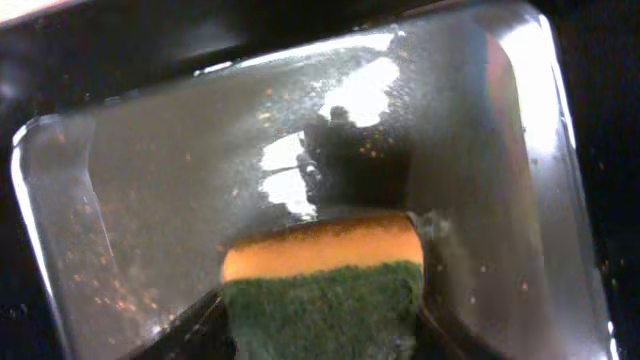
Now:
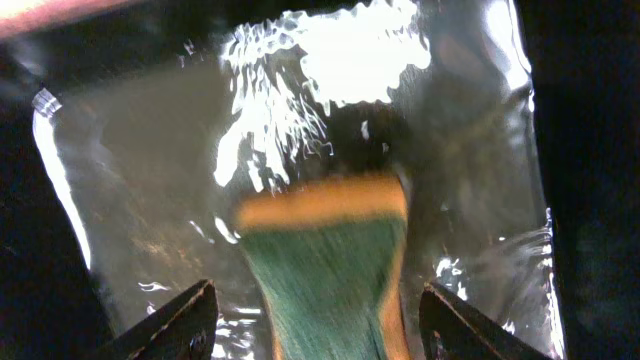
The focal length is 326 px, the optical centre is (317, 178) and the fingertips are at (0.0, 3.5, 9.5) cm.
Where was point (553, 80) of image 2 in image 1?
[598, 114]
